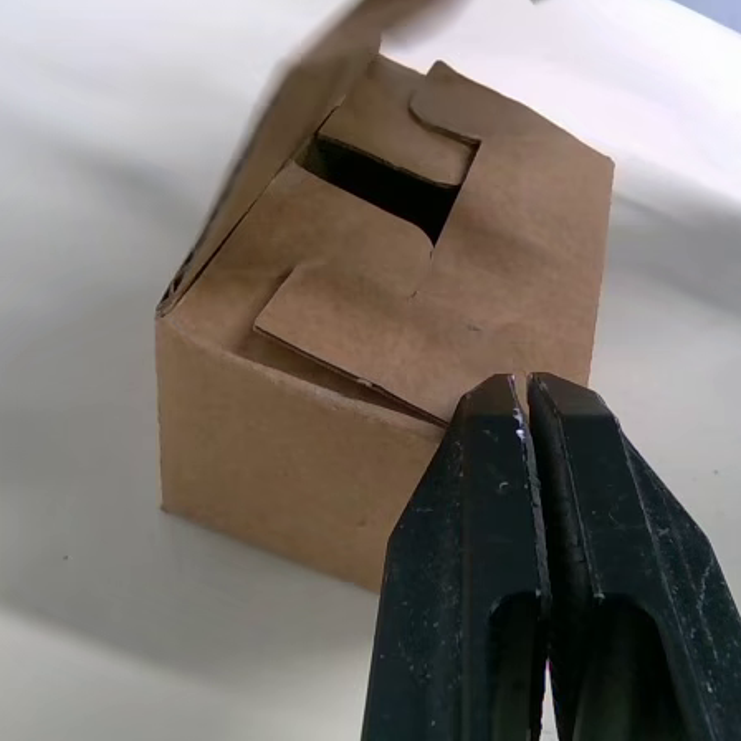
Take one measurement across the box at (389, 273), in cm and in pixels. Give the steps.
Real span ≈ 12.1 cm
Endpoints: (163, 500), (543, 120)
Span in the image = sqrt((543 - 163)^2 + (500 - 120)^2) = 537 px
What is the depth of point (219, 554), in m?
0.134
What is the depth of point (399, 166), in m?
0.139
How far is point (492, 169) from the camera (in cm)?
14.2
